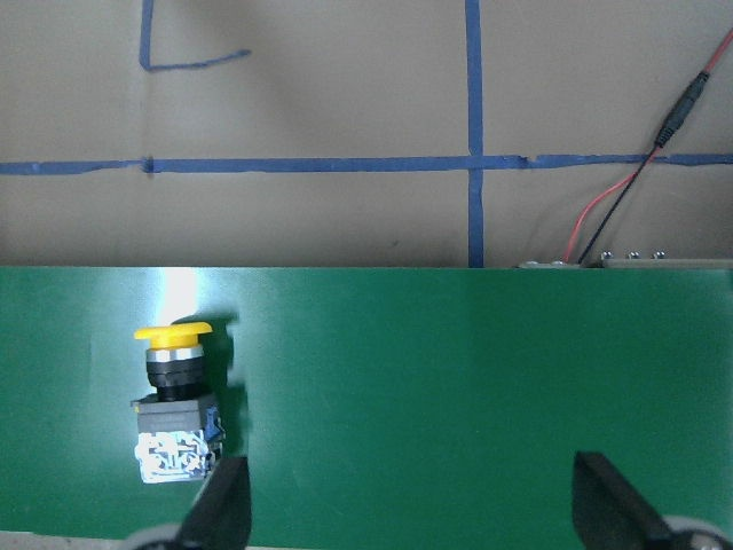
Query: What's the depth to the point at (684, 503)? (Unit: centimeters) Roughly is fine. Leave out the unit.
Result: 27
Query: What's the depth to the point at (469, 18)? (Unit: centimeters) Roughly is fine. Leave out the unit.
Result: 38
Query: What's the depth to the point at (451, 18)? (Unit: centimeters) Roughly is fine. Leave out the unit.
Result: 38
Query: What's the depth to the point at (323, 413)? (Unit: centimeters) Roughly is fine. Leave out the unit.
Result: 29
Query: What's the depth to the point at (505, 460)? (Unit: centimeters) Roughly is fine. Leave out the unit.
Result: 28
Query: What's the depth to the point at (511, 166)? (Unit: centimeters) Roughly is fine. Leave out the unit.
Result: 37
